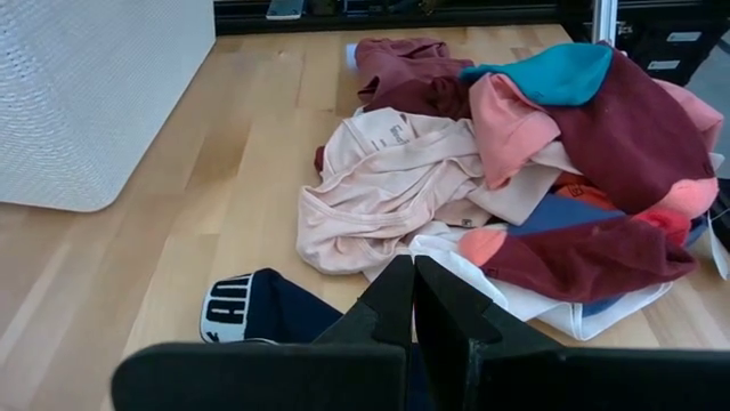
Operator: what is distance of the navy cloth @ (257, 308) to the camera
In cm, please. A rough figure will do. Spell it out.
Robot: twenty-seven centimetres
Operator: How much greater is the camera distance to the spot at (218, 113) than to the spot at (297, 259)? In cm, please. A rough figure will do. Spell it out.
Robot: thirteen centimetres
Operator: Please tell me the depth of the spot at (426, 55) as seen from the camera. In cm, please. A rough figure will do. Spell it out.
Robot: forty-seven centimetres
Operator: From this vantage point, how far off is the spot at (266, 145)? In cm, please. A rough figure will do. Spell it out.
Robot: forty centimetres
Operator: Who's farther from the camera here, the pale pink garment @ (388, 184) or the spot at (461, 35)?
Robot: the spot at (461, 35)
Operator: Is the gap between the camera and the spot at (338, 240) smaller than 50 centimetres? Yes or no?
Robot: yes
Operator: What's the z-distance of the spot at (597, 80) from the camera? In cm, please. A rough figure will do. Spell it out.
Robot: twenty-eight centimetres
